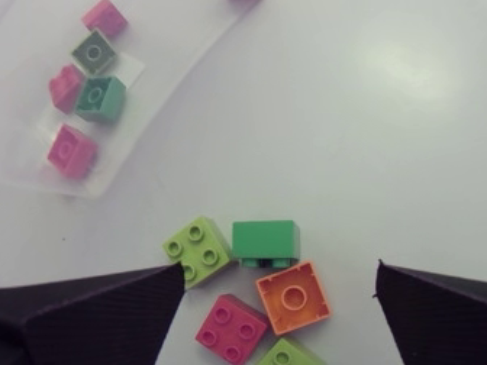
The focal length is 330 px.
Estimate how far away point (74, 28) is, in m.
0.276
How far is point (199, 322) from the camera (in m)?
0.188
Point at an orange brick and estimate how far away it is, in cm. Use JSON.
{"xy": [293, 296], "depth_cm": 16.4}
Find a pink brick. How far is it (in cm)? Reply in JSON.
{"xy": [231, 329], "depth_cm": 16.6}
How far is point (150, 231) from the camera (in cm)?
20.8
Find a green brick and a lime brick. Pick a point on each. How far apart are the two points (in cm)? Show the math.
Green brick: at (265, 242), depth ≈ 16.2 cm
Lime brick: at (199, 246), depth ≈ 17.9 cm
Difference across the image ≈ 3.9 cm
Depth difference = 17.9 - 16.2 = 1.7 cm
Straight-line distance = sqrt(difference across the image^2 + depth difference^2) = sqrt(3.9^2 + 1.7^2) = 4.3 cm
